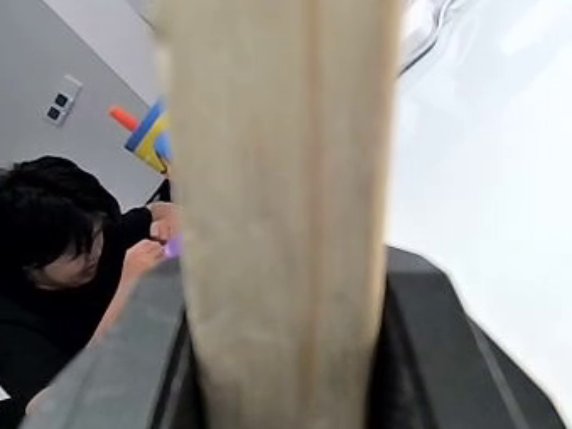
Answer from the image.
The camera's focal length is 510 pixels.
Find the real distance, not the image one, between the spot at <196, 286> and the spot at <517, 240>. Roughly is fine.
Roughly 0.26 metres.
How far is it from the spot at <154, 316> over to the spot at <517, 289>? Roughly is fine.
Roughly 0.23 metres.
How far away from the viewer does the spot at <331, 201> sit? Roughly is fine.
Roughly 0.06 metres.
